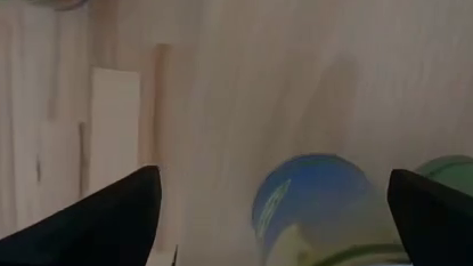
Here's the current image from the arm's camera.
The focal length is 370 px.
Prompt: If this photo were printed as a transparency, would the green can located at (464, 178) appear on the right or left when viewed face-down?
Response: left

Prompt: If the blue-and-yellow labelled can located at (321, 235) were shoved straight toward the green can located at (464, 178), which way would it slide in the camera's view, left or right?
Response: right

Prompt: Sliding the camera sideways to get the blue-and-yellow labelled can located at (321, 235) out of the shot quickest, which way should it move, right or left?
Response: left

